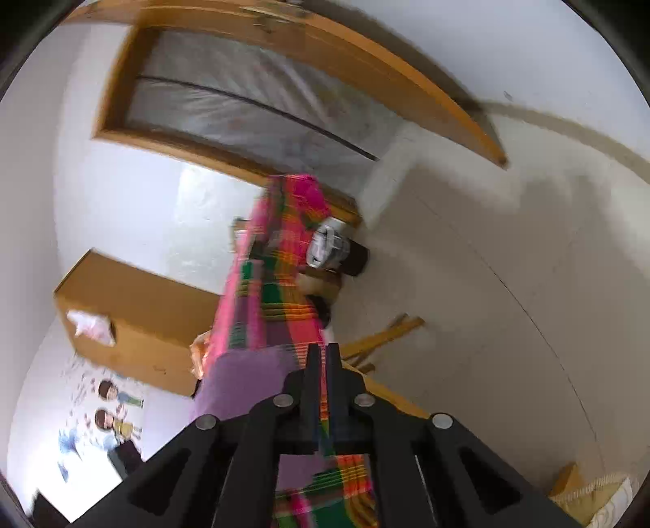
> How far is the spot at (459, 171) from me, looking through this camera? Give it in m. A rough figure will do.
0.89 m
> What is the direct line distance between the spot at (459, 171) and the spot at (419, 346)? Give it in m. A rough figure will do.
0.77 m
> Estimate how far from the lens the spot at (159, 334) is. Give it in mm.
1348 mm
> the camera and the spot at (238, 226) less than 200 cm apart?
Yes
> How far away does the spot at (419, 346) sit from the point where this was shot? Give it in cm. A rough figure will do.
87 cm
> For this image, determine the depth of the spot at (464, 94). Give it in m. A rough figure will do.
0.74 m
